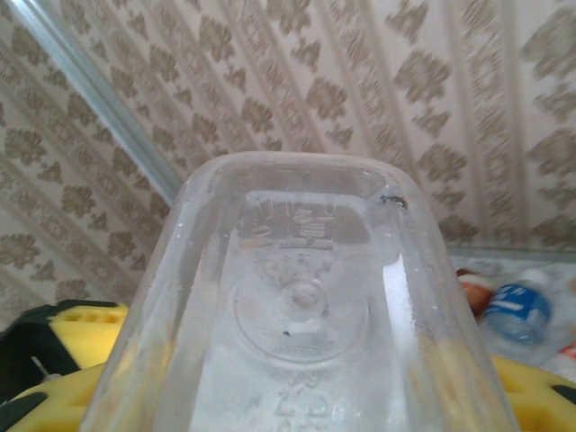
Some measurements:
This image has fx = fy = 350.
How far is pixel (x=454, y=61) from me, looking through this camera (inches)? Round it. roughly 16in
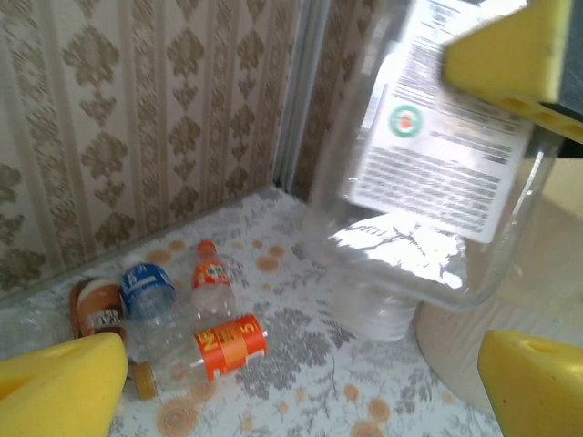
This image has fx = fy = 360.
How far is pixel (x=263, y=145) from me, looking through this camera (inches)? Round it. roughly 32in
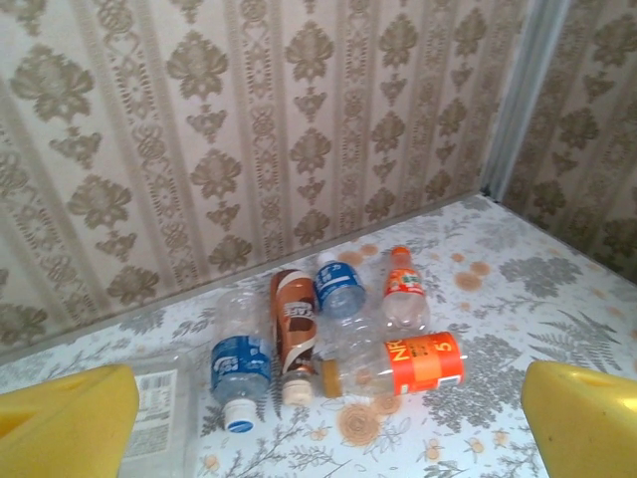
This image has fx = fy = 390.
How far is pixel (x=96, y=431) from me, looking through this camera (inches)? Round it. roughly 3in
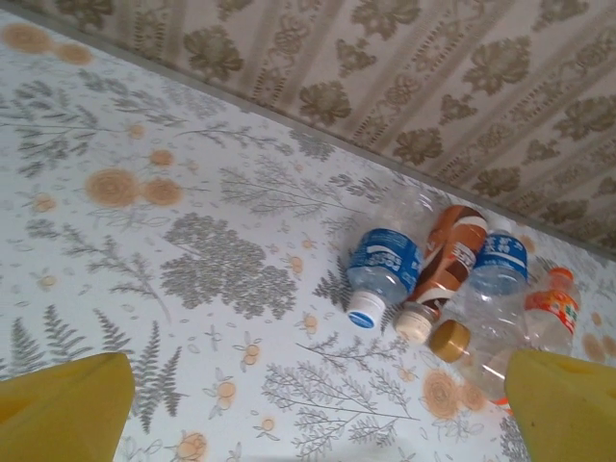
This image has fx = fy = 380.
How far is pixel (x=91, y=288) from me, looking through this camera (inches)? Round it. roughly 11in
